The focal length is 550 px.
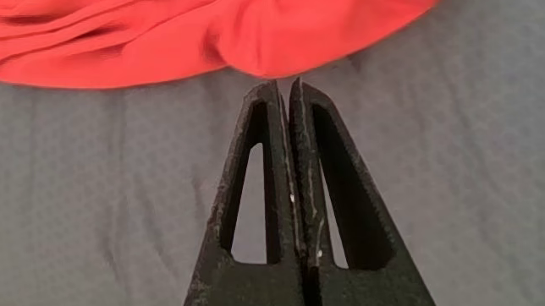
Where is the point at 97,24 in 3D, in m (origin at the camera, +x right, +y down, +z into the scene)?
(-0.091, -0.067, 0.274)

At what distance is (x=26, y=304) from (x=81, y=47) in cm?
16.3

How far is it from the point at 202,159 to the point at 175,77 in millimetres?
44

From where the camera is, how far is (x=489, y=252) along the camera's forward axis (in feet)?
0.814

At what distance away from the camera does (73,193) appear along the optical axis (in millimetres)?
303

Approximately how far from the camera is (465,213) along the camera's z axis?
0.250 m

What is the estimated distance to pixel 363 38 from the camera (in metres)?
0.244

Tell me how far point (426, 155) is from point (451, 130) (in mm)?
16

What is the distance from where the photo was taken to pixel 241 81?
0.275 m

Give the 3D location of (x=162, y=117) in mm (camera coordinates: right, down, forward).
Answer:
(-59, -19, 285)

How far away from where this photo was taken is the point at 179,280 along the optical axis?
28.7cm

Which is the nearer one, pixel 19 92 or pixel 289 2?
pixel 289 2

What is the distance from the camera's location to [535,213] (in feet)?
0.805

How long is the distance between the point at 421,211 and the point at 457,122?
0.043 m

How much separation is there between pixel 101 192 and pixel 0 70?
0.094m

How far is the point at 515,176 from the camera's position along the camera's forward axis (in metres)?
0.247

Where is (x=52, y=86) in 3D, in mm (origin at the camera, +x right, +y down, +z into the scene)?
(-127, -38, 303)

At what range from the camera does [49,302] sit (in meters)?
0.320

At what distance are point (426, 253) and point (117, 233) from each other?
0.159m
